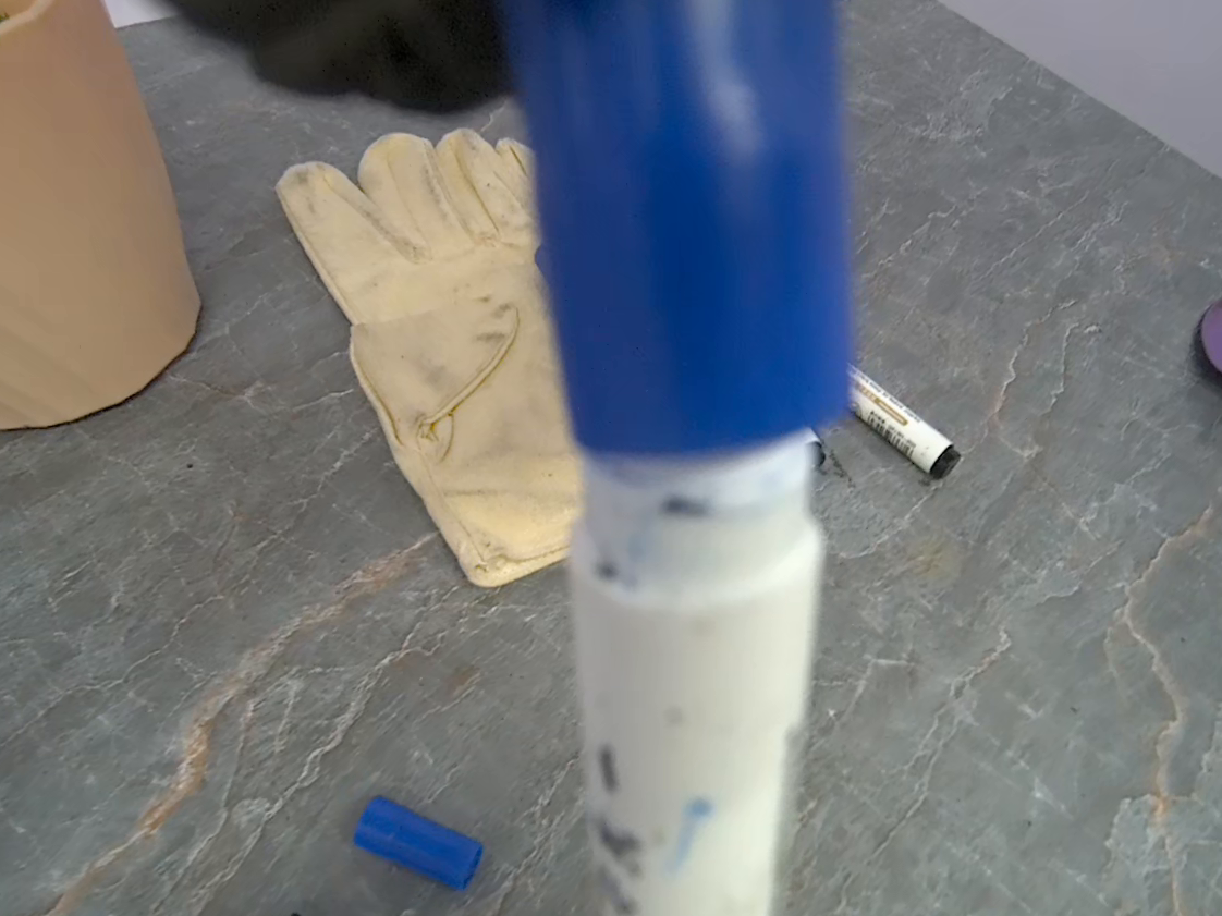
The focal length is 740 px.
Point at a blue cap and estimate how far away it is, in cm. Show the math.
Location: (395, 833)
Opposite edges: (360, 816), (475, 870)
Size in the image = √((475 - 360)² + (870 - 816)²) = 127 px
Physical size ≈ 3.5 cm
Distance = focal length · physical size / size in the image = 740 · 3.5 / 127 = 20.4 cm
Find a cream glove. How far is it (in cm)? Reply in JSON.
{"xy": [424, 247], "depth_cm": 33.5}
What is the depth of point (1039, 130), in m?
0.453
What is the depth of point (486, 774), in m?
0.227
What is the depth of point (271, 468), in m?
0.278
